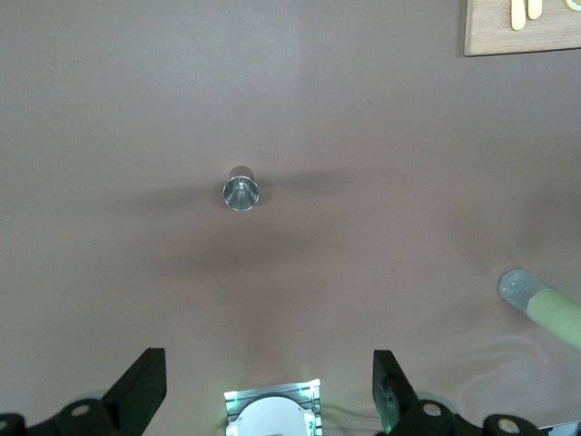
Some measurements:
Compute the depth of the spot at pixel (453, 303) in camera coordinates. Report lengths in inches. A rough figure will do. The depth is 29in.
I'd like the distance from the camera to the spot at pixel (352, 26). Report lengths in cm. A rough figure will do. That's 53cm.
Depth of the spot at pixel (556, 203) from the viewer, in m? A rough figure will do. Maybe 0.69m.
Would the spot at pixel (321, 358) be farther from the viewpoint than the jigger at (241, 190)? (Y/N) Y.
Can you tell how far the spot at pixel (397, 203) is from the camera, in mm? I'd say 637mm.
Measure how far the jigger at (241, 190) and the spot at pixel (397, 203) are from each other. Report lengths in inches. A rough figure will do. Straight line: 12in.
